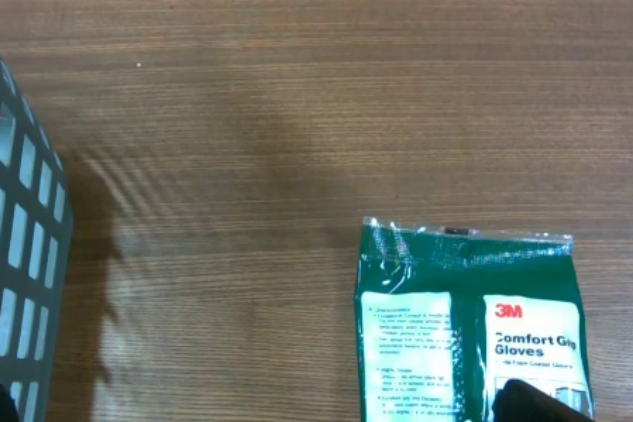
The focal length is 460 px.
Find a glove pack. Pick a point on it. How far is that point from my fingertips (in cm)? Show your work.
Where the fingertips would meet: at (252, 408), depth ≈ 9.5 cm
Glove pack: at (467, 360), depth ≈ 26.0 cm
Ahead = object depth - fingertip depth = 26.0 - 9.5 = 16.5 cm
Right of the fingertips ≈ 12.1 cm
Down from the fingertips ≈ 3.1 cm
Total distance = sqrt(ahead^2 + right^2 + down^2) = sqrt(16.5^2 + 12.1^2 + 3.1^2) = 20.7 cm
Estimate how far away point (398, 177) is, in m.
0.308
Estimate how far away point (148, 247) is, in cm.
29.5
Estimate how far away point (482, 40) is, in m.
0.340
